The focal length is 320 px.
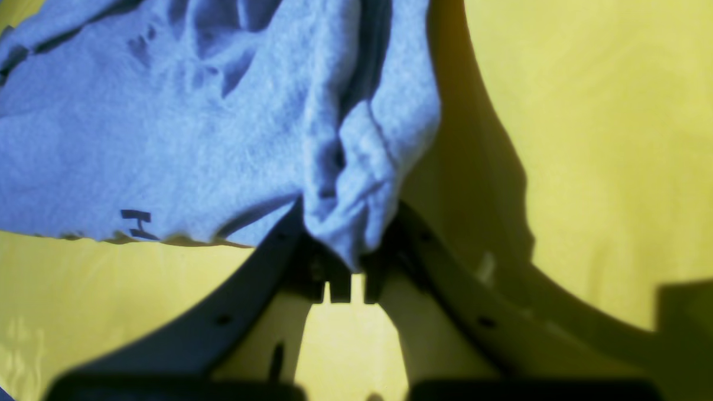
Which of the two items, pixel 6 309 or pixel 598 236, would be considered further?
pixel 6 309

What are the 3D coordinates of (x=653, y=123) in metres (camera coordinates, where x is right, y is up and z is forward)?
(0.103, 0.027, 0.113)

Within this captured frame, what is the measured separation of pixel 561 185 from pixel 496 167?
24 mm

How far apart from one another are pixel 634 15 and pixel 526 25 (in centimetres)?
3.6

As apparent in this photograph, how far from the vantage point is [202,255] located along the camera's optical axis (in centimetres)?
19.8

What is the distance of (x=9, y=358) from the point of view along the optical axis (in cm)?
29.8

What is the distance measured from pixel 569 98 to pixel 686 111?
0.035 meters

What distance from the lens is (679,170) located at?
10.8 cm

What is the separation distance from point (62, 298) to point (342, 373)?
0.279 metres

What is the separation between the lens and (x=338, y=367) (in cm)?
15.2

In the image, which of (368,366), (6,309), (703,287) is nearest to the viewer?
(703,287)

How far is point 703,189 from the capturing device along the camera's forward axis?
10.4 centimetres

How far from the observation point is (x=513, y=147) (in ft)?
0.432

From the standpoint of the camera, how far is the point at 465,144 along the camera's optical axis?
0.141 metres

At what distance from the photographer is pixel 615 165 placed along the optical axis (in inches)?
4.55

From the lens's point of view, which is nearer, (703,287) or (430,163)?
(703,287)

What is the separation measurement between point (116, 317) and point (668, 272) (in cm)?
31.7

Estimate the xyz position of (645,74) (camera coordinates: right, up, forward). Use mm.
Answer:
(103, 45, 116)

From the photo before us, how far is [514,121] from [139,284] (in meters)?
0.258

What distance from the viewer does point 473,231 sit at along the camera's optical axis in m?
0.133

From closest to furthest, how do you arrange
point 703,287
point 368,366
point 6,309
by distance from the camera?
point 703,287 → point 368,366 → point 6,309

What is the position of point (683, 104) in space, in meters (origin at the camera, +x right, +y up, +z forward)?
(0.111, 0.032, 0.110)

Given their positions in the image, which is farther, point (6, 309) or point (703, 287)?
point (6, 309)
